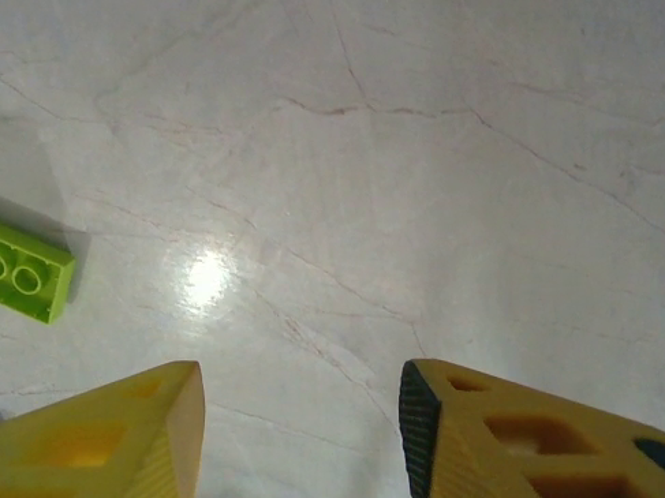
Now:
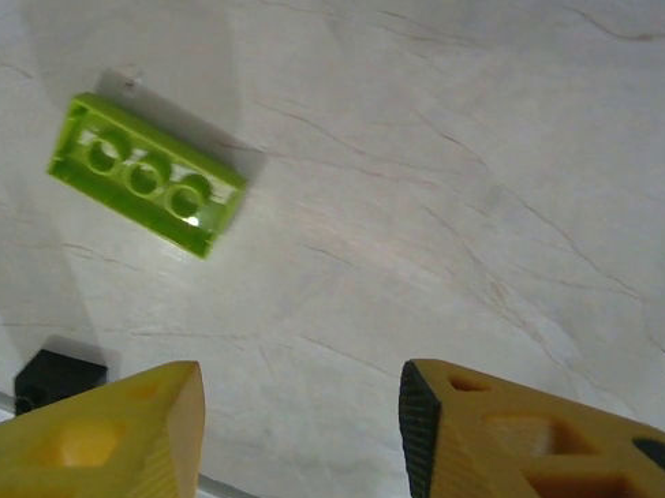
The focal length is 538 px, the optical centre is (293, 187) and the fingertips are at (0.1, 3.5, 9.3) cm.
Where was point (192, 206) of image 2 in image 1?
[33, 283]
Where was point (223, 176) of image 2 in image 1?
[50, 257]
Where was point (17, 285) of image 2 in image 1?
out of view
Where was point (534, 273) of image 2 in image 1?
[316, 308]
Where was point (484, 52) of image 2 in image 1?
[227, 137]
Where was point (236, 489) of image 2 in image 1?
out of view
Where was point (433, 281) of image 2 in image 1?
[241, 324]
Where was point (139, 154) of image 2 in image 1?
out of view
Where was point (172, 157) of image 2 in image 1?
[9, 246]
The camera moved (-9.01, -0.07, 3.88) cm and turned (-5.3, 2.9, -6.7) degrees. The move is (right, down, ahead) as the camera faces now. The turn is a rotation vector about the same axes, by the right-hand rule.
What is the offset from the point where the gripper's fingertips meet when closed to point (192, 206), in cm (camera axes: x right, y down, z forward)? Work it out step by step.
In image 1: (33, 283)
Lens distortion: small
With the camera's turn undone = (33, 283) rotated by (5.3, -2.9, 6.7) degrees = (-5, 201)
Disparity in x = -5 - 192 = -197 px
Pixels from centre = -5 - 293 = -298 px
Depth = (focal length × move right - pixels from centre × move ahead) / disparity = (538 × (-9.01) - (-298) × 3.88) / (-197) = (-4847.38 - (-1156.24)) / (-197) = -3691.14 / (-197) = 18.7 cm
Right of the camera = (x - centre x) × depth / focal length = (192 - 293) × 18.7 / 538 = -3.5 cm
Down from the camera = (y - centre y) × depth / focal length = (206 - 187) × 18.7 / 538 = 0.7 cm
Offset = (right, down, depth) - fingertips = (-3.5, 0.7, 18.7) - (0.1, 3.5, 9.3) = (-3.6, -2.8, 9.4) cm
If I closed now, would that point be between the fingertips? no
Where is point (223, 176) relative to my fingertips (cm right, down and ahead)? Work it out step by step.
In image 1: (50, 257)
Lens distortion: small
With the camera's turn undone = (50, 257) rotated by (5.3, -2.9, 6.7) degrees = (14, 177)
Disparity in x = 14 - 223 = -209 px
Pixels from centre = 14 - 293 = -279 px
Depth = (focal length × move right - pixels from centre × move ahead) / disparity = (538 × (-9.01) - (-279) × 3.88) / (-209) = (-4847.38 - (-1082.52)) / (-209) = -3764.86 / (-209) = 18.0 cm
Right of the camera = (x - centre x) × depth / focal length = (223 - 293) × 18.0 / 538 = -2.3 cm
Down from the camera = (y - centre y) × depth / focal length = (176 - 187) × 18.0 / 538 = -0.4 cm
Offset = (right, down, depth) - fingertips = (-2.3, -0.4, 18.0) - (0.1, 3.5, 9.3) = (-2.4, -3.9, 8.7) cm
If I closed now, would that point be between the fingertips? no
